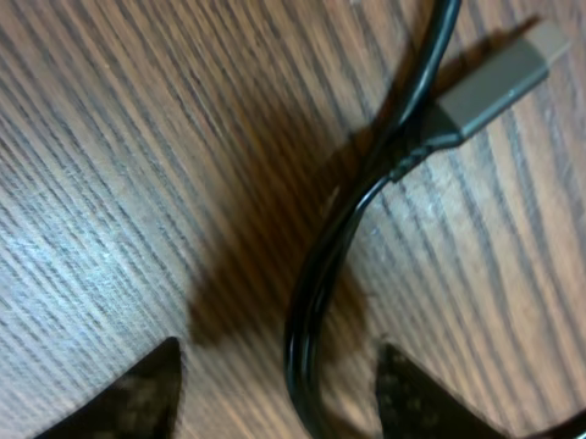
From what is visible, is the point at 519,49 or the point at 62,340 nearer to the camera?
the point at 519,49

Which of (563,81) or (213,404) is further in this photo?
(213,404)

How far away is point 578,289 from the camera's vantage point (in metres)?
0.104

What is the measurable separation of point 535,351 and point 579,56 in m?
0.076

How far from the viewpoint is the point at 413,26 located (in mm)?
80

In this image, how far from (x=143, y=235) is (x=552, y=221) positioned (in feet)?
0.322

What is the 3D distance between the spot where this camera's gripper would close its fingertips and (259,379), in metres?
0.019

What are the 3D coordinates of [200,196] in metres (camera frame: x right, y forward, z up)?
(-0.021, 0.090, 0.005)

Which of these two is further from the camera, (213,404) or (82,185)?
(213,404)

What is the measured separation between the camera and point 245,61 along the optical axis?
80mm

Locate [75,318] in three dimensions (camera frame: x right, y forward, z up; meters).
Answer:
(-0.056, 0.099, -0.025)

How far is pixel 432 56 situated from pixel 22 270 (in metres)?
0.105

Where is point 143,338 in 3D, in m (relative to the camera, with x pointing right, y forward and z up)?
(-0.039, 0.102, -0.031)

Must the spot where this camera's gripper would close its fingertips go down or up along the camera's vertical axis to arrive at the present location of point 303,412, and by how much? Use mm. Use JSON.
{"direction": "down", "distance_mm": 19}

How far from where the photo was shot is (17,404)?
108 mm

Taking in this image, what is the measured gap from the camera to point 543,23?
0.265ft

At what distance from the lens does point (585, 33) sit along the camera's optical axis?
0.082 meters

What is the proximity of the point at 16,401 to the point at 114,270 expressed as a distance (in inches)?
2.08

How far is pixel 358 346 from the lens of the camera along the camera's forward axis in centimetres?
10.7

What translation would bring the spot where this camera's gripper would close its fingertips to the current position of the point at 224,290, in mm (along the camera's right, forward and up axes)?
(-14, 4, 16)

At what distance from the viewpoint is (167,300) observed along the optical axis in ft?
0.324

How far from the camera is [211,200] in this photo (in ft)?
0.296

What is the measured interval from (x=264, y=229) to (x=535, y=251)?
6.8 cm

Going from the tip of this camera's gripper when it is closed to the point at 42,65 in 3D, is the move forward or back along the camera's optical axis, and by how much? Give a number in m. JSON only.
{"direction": "back", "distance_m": 0.017}

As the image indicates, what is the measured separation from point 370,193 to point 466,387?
6.8cm
